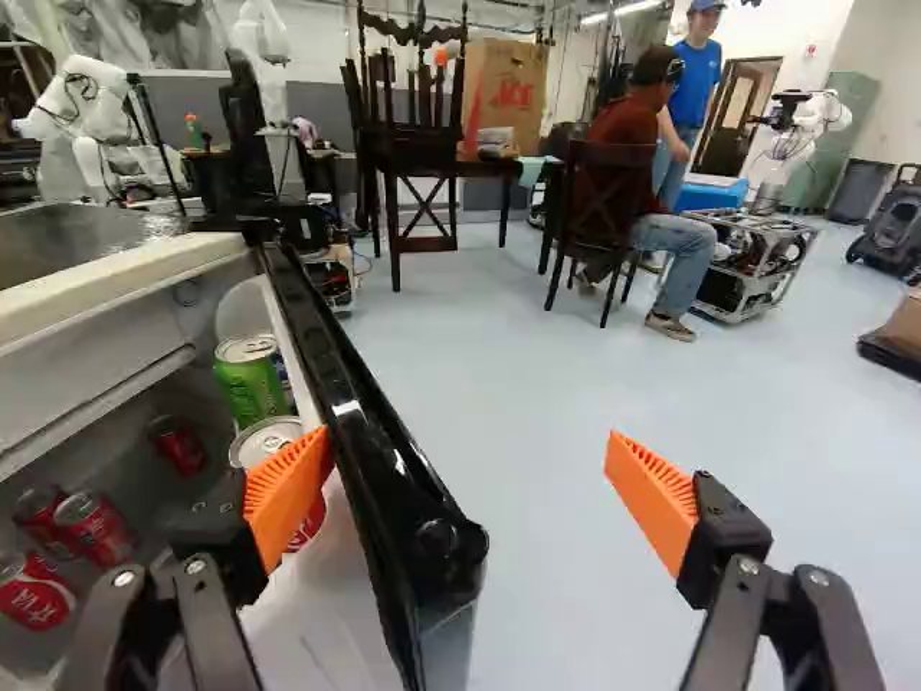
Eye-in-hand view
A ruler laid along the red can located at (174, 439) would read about 0.106 meters.
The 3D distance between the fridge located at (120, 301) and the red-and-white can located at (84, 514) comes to 0.313 meters.
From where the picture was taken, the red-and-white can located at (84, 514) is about 0.408 meters away.
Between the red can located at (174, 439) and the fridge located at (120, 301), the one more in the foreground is the fridge.
